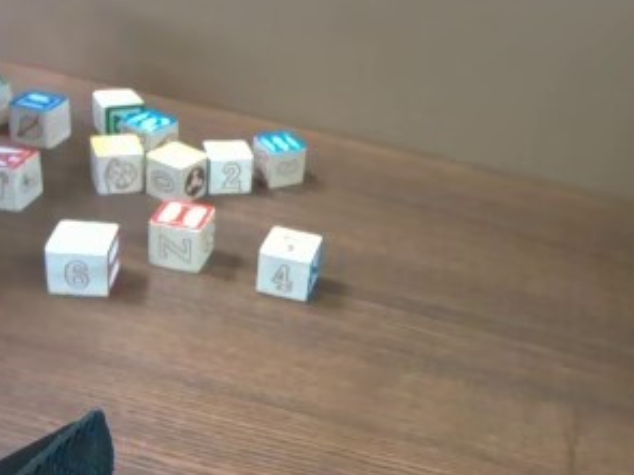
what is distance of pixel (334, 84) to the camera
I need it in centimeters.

61.8 centimeters

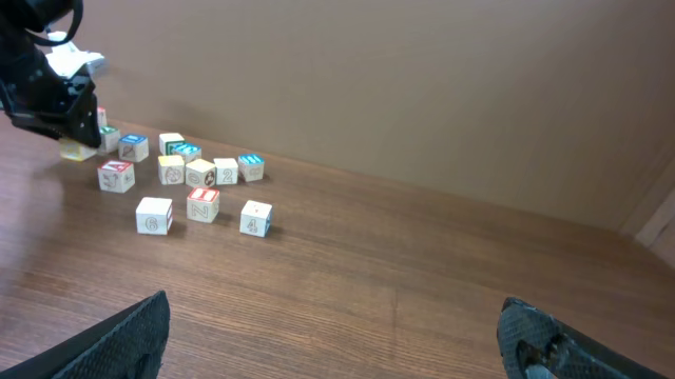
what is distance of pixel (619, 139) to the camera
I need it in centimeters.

56.8 centimeters

